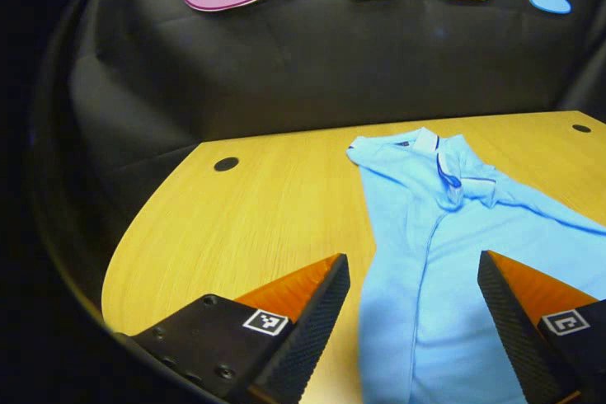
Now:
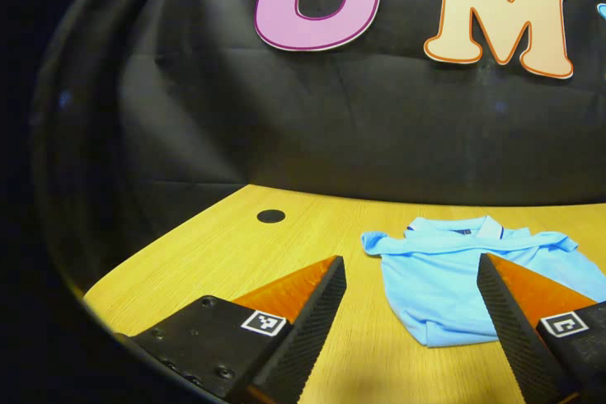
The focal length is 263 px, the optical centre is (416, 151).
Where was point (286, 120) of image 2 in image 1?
[224, 74]
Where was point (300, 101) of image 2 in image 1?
[234, 53]
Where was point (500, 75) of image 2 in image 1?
[420, 1]
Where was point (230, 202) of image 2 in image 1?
[188, 163]
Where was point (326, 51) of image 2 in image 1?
[251, 4]
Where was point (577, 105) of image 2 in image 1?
[501, 22]
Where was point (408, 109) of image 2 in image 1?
[334, 41]
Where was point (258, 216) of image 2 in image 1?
[215, 167]
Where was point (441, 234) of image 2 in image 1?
[381, 148]
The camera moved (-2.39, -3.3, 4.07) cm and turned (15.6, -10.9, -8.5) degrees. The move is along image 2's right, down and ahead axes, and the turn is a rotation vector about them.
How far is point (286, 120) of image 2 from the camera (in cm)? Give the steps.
Match in image 1: (224, 74)
Lens distortion: too large to triangulate
Depth: about 48.3 cm
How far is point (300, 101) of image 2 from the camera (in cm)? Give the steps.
Match in image 1: (234, 53)
Lens distortion: too large to triangulate
Depth: about 47.6 cm
